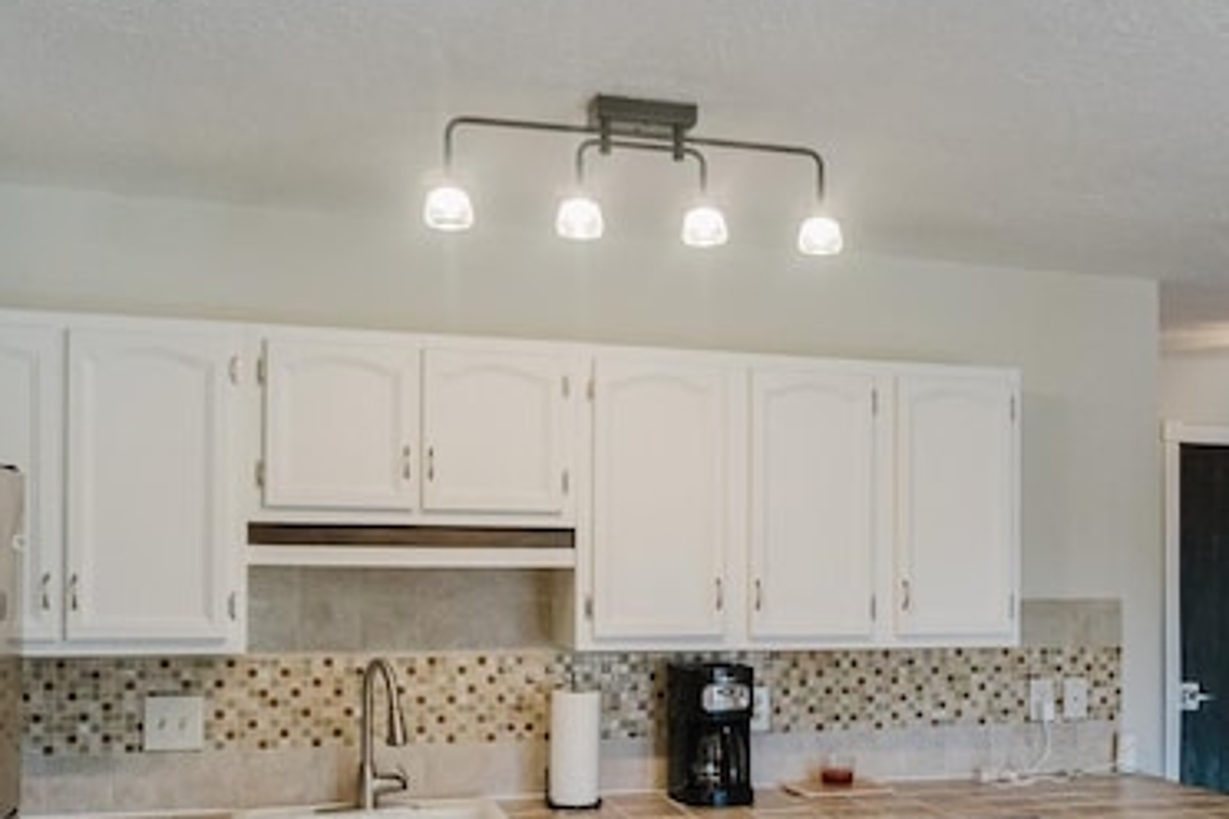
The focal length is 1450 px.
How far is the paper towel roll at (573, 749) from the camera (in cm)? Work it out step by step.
Edge pixels: (571, 688), (571, 810)
True size ≈ 30.6 cm
Size in the image = 810 − 688 = 122 px
Distance from the camera = focal length × true size ÷ size in the image = 1450 × 30.6 ÷ 122 = 363.7 cm
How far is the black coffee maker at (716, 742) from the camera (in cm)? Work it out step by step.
Edge pixels: (711, 660), (707, 806)
True size ≈ 38.3 cm
Size in the image = √((711 − 707)² + (806 − 660)²) = 146 px
Distance from the camera = focal length × true size ÷ size in the image = 1450 × 38.3 ÷ 146 = 380.4 cm
